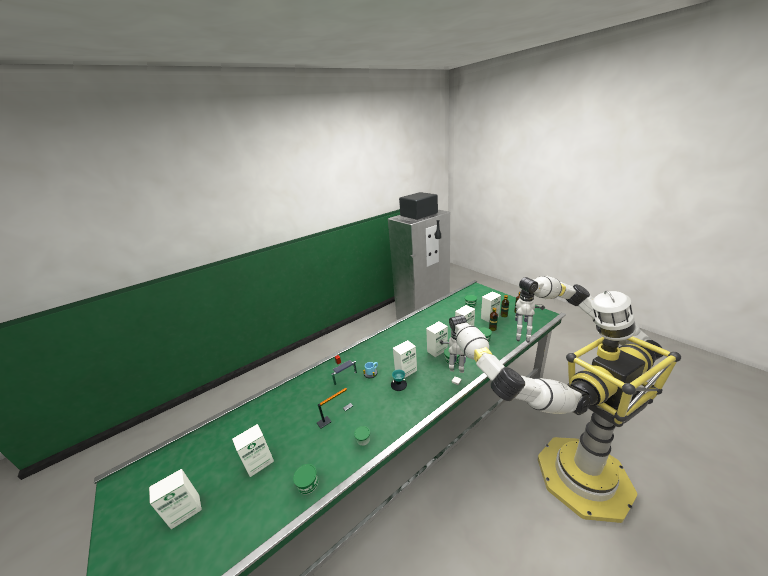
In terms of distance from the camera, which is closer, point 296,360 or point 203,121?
point 203,121

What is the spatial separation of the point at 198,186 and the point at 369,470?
3.015 m

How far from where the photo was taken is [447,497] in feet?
7.121

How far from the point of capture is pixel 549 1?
2040 mm

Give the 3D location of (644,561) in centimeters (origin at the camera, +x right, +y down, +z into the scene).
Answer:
(151.5, 159.1, 177.2)

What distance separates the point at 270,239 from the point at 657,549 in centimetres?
409.0

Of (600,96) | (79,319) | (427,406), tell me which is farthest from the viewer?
(600,96)

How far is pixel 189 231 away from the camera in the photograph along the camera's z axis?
3109mm

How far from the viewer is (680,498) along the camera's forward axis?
2032mm

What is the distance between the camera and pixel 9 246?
2412 millimetres

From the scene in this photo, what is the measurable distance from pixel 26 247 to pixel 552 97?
5.259 meters

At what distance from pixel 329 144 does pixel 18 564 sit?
4.344 metres

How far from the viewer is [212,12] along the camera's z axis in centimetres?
165.9

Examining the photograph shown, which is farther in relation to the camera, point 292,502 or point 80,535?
point 80,535

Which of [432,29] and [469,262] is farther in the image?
[469,262]

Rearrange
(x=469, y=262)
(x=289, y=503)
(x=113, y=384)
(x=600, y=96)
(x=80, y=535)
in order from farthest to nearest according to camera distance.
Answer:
(x=469, y=262) → (x=600, y=96) → (x=113, y=384) → (x=80, y=535) → (x=289, y=503)

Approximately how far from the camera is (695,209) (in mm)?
2871

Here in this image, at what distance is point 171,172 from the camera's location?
287.0cm

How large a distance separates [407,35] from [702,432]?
3957 millimetres

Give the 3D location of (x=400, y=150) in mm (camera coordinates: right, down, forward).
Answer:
(234, -1952, 4326)

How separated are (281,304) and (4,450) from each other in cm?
249.6

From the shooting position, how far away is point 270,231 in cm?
359.9

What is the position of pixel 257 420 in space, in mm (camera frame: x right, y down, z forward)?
(-793, 830, 1910)
